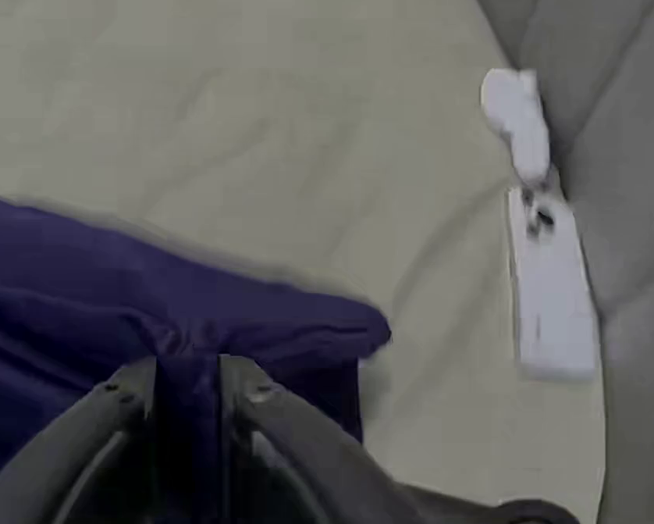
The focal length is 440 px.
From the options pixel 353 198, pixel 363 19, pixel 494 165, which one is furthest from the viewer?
pixel 363 19

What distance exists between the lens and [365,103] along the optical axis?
0.376 meters

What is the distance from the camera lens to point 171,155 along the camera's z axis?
11.94 inches

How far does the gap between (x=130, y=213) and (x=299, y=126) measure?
153 millimetres

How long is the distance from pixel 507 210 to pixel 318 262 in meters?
0.168

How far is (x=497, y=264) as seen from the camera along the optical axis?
1.057 feet

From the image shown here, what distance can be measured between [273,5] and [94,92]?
0.763 feet

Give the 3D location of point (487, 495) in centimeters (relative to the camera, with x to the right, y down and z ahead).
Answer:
(10.3, 14.0, 24.2)

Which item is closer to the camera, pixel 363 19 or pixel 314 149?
pixel 314 149

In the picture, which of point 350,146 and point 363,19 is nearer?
point 350,146

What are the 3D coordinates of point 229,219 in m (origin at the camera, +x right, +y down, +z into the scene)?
(-0.064, -0.028, 0.290)

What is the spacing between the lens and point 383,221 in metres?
0.318

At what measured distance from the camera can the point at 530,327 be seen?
29.7 cm

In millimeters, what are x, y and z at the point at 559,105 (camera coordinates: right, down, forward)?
(232, -132, 382)

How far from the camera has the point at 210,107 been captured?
13.21 inches

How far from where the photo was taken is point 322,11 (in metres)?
0.444

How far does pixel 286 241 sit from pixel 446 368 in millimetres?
131

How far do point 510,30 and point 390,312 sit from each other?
40.0 cm

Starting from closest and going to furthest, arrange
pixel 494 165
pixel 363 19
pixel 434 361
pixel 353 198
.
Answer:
1. pixel 434 361
2. pixel 353 198
3. pixel 494 165
4. pixel 363 19

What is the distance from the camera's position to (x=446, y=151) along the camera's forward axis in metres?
0.369

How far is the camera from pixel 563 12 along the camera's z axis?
36.3cm

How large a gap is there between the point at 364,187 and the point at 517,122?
0.572 ft

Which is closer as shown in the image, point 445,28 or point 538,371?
point 538,371
